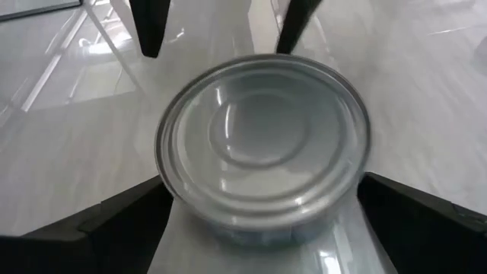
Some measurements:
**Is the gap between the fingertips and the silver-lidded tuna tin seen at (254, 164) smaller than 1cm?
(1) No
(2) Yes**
1

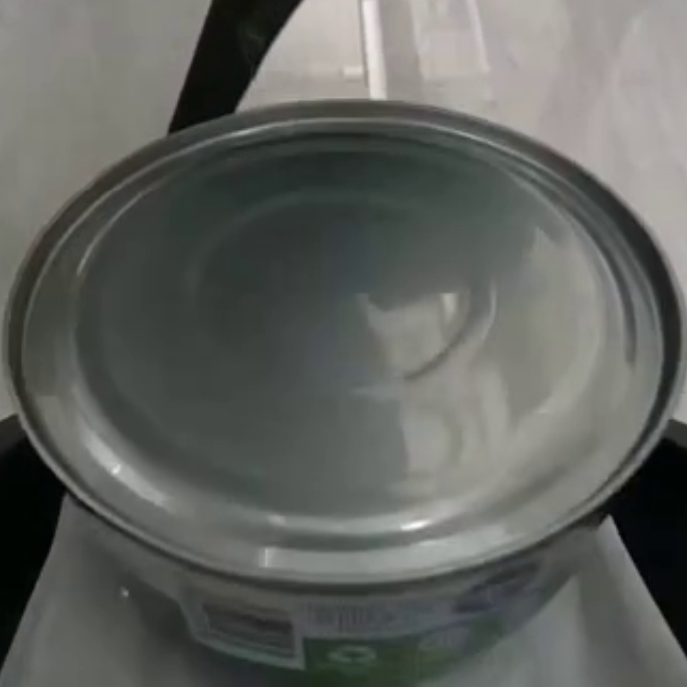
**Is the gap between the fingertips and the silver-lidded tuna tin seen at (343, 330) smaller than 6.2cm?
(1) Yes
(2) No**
1

